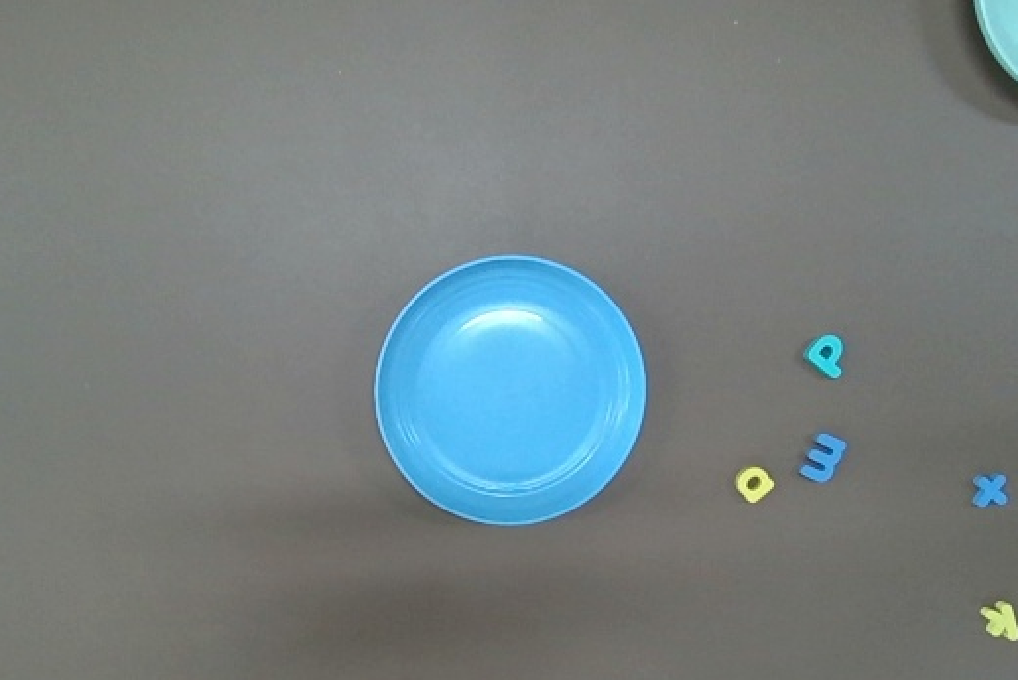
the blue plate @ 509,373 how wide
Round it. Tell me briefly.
It's about 8 inches across.
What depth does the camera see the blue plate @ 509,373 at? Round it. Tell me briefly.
Somewhere near 22 inches.
